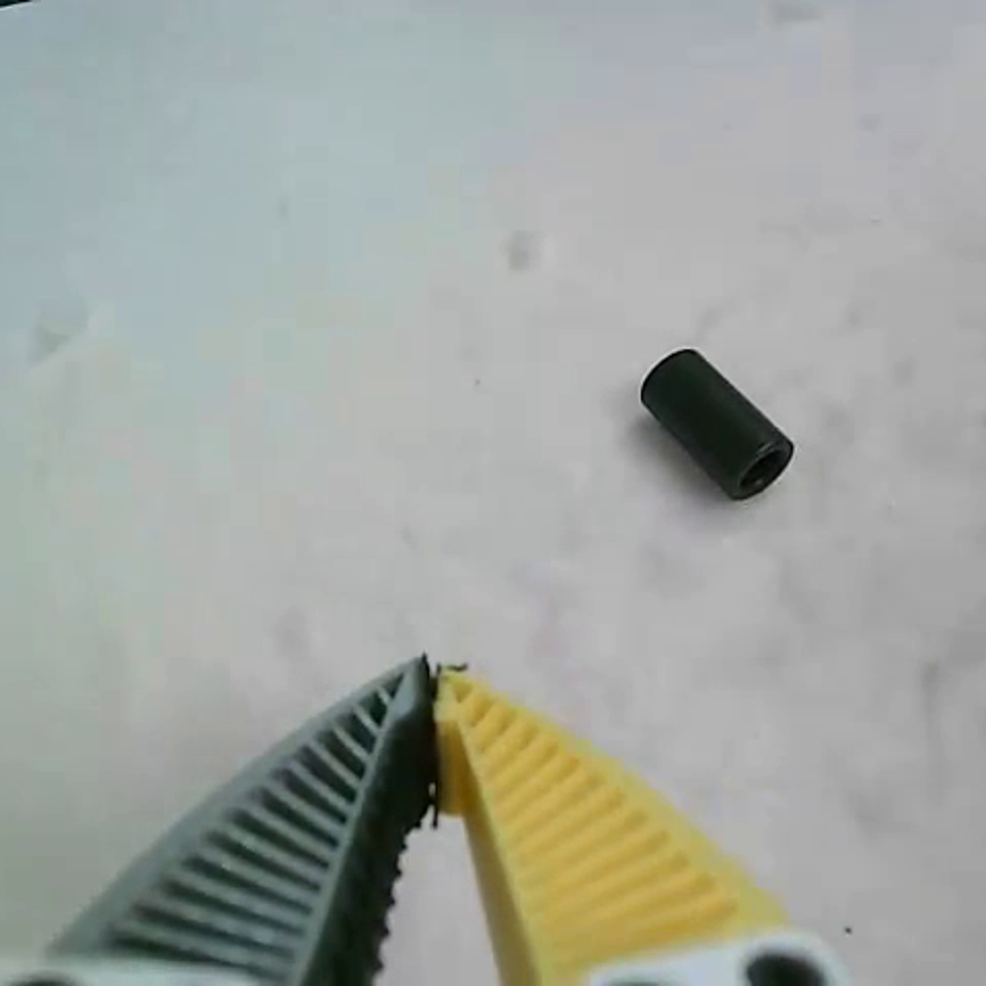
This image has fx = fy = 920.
How wide is the loose sleeve at (717, 422), for grasping purposes? Give it in millimeters.
17 mm
Okay, and how long is the loose sleeve at (717, 422)? Give it in millimeters.
37 mm
Need depth of the loose sleeve at (717, 422) from the camera. Give it in millimeters.
203 mm
